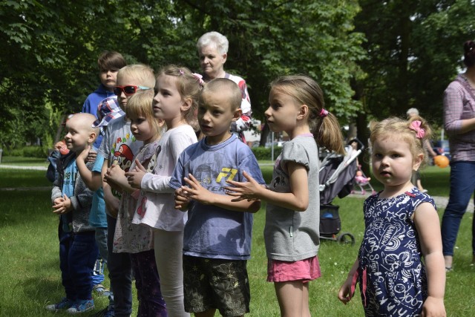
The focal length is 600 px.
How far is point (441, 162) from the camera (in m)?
11.504
